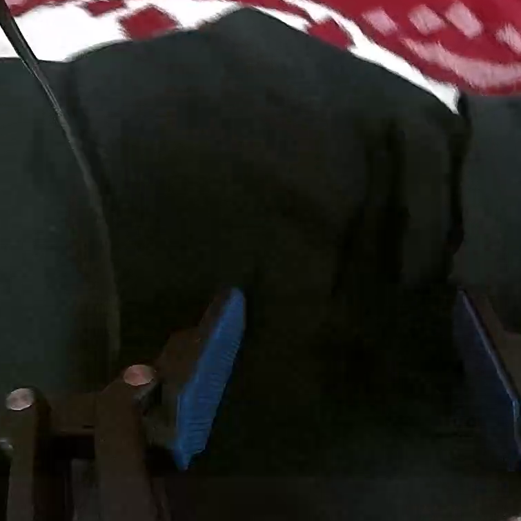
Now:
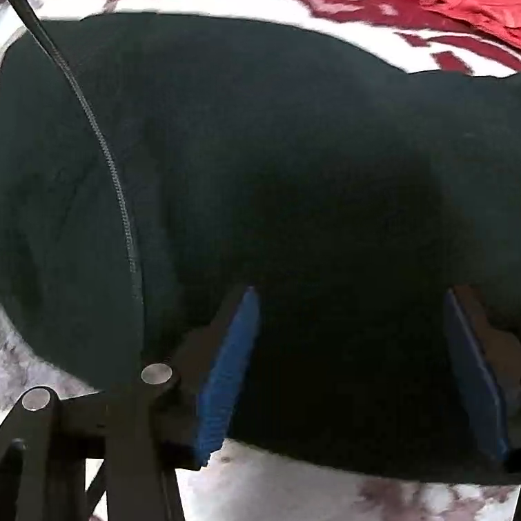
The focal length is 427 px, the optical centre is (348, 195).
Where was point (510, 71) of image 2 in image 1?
[234, 7]
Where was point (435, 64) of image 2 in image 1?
[118, 33]
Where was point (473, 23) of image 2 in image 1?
out of view
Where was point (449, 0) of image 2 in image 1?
out of view
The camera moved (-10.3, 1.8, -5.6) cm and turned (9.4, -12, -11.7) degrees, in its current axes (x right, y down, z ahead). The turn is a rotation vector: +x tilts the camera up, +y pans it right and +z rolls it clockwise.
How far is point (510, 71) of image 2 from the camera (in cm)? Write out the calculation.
In image 1: (234, 7)
Lens distortion: too large to triangulate
Depth ≈ 25.9 cm
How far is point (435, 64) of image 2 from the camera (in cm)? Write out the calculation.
In image 1: (118, 33)
Lens distortion: too large to triangulate
Depth ≈ 24.2 cm
